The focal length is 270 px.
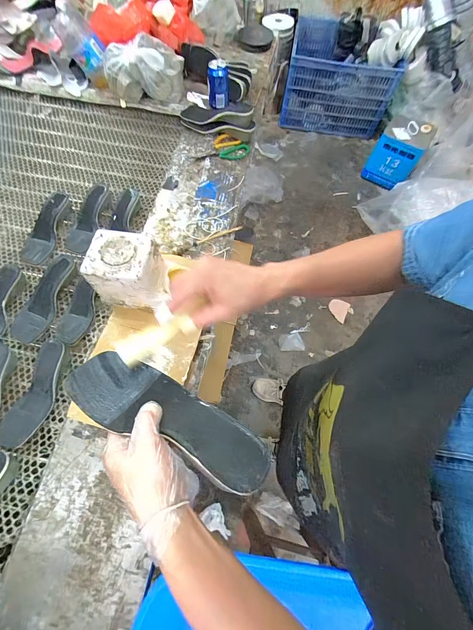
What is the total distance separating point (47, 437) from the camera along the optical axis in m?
0.538

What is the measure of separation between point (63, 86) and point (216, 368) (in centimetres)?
121.6

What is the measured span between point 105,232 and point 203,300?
0.331 meters

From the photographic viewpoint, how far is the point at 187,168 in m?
0.835

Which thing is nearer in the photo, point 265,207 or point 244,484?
point 244,484

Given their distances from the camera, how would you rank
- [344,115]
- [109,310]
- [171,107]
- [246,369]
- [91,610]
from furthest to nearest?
[344,115]
[246,369]
[171,107]
[109,310]
[91,610]

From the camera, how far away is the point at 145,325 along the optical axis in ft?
1.838

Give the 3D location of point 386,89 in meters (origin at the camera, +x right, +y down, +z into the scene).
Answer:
(0.915, -1.379, 1.719)

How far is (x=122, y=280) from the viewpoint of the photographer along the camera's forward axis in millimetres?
480

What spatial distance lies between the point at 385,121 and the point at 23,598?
264.9 cm

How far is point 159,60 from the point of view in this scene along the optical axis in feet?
2.671

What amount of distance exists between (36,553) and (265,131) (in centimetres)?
247.2

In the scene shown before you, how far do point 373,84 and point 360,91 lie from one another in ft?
0.269

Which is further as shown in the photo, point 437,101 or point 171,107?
point 437,101

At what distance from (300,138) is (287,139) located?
95 millimetres

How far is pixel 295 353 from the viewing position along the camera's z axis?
1402mm

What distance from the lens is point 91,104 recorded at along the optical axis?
928mm

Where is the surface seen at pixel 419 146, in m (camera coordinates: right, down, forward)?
(1.030, -0.957, 1.599)

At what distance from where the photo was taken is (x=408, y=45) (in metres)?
1.563

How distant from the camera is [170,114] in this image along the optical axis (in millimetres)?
928

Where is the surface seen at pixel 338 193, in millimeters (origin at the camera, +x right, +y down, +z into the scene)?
(679, -816, 1870)

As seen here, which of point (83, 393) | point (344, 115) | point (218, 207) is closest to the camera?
point (83, 393)

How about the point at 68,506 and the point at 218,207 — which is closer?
the point at 68,506
